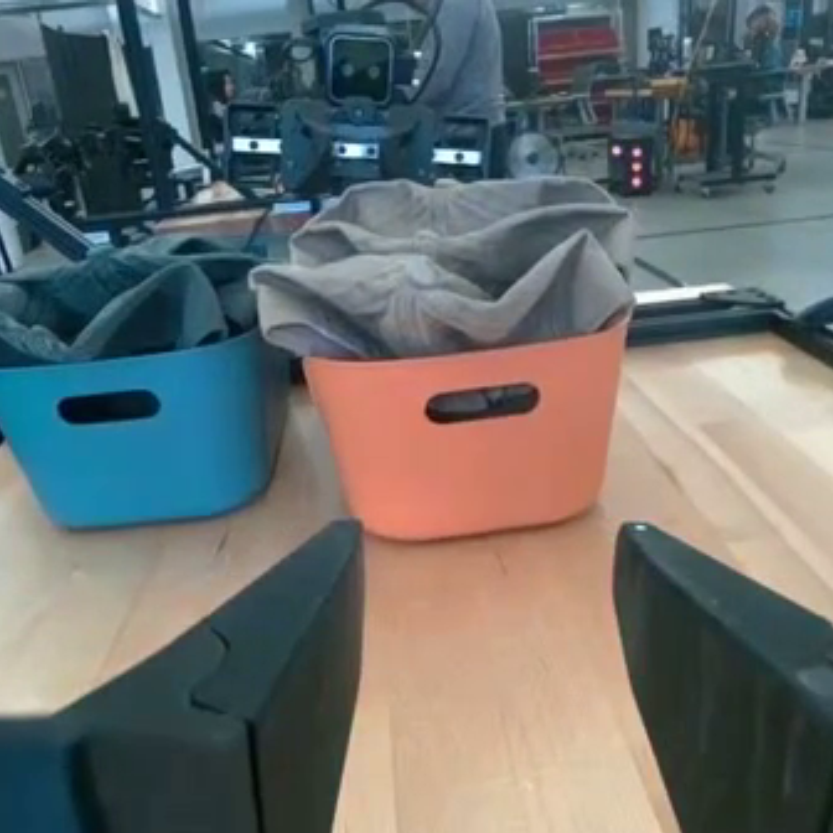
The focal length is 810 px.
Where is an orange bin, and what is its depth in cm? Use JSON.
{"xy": [472, 432], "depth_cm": 45.0}
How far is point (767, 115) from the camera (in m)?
5.541
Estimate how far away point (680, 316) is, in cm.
78.8
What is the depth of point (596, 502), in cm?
50.3
